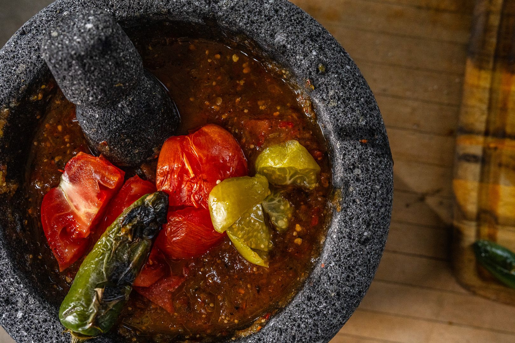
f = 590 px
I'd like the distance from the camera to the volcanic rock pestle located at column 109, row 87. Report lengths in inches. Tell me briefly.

I'd say 11.1in.

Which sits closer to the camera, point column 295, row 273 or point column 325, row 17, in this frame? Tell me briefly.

Point column 295, row 273 is the nearer one.

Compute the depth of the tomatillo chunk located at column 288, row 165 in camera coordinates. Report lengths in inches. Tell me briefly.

That's 12.7in.

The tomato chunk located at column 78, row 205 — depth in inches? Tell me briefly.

12.7in or so.

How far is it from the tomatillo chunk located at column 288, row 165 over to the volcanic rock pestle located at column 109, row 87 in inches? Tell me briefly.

Approximately 4.1in.

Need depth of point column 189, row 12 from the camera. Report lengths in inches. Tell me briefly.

Its depth is about 12.7in.

